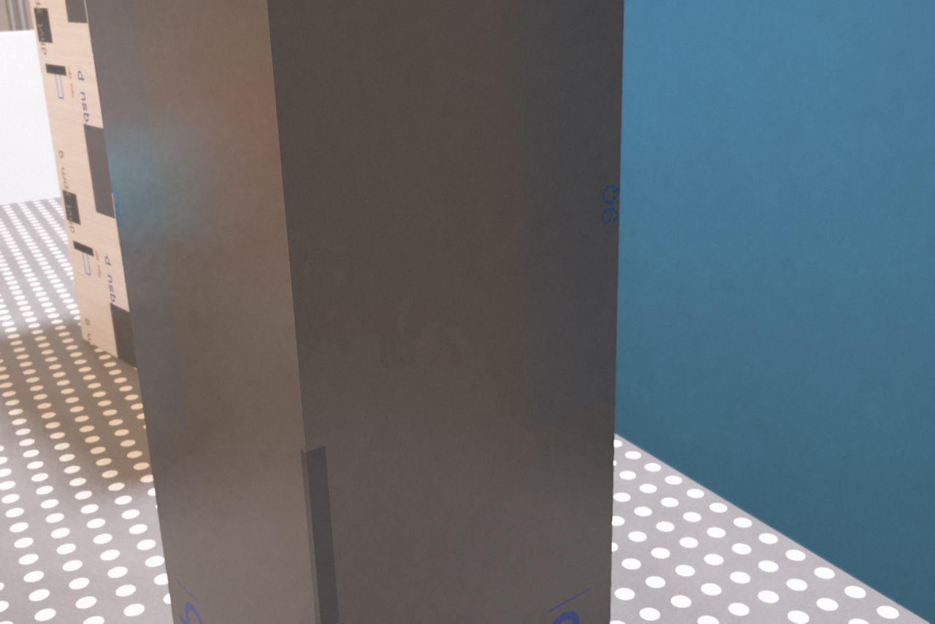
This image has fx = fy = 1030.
the spot at pixel (647, 96) or the spot at pixel (606, 421) farther away - The spot at pixel (647, 96)
the spot at pixel (88, 188) or the spot at pixel (421, 554) farther away - The spot at pixel (88, 188)
the spot at pixel (138, 149) or the spot at pixel (48, 64) farther away - The spot at pixel (48, 64)
the spot at pixel (617, 346) distance to camera - 61.8 cm
